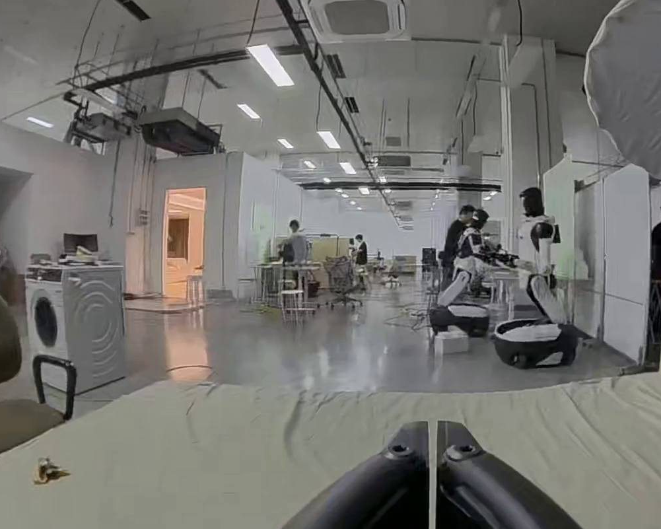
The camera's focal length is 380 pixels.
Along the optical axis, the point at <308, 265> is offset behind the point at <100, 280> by 13.6 feet.
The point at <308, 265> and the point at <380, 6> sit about 14.4 feet from each other.
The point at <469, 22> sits 17.6 feet from the camera.
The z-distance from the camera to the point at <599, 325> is 10.2 feet.
